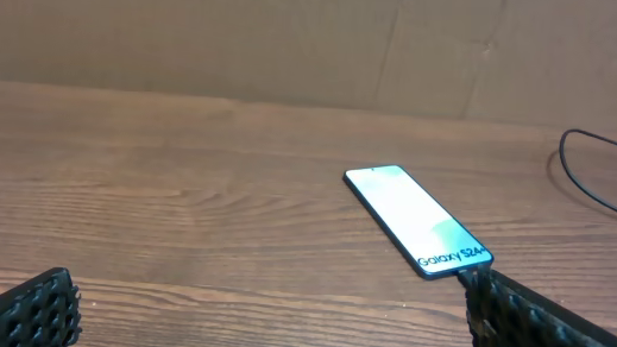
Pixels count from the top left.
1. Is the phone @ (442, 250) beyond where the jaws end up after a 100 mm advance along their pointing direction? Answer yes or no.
Yes.
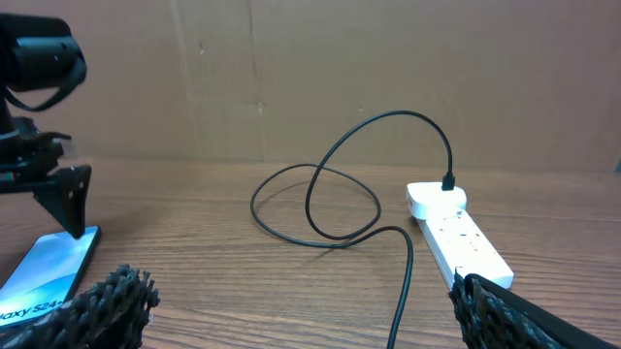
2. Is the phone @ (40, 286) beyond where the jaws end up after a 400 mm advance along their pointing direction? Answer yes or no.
No.
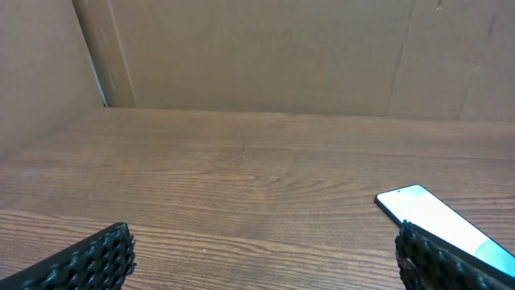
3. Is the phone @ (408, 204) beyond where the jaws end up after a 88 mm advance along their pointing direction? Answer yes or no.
Yes.
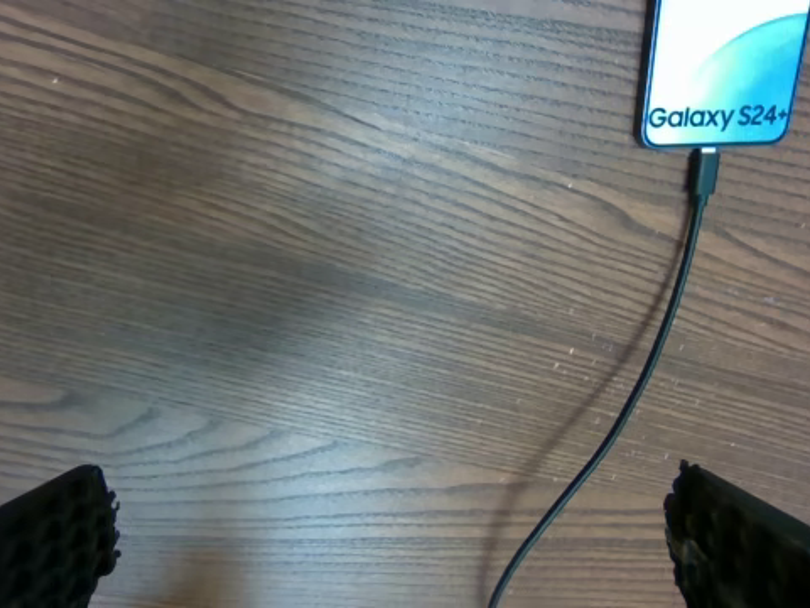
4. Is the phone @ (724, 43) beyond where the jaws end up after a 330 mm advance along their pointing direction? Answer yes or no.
No.
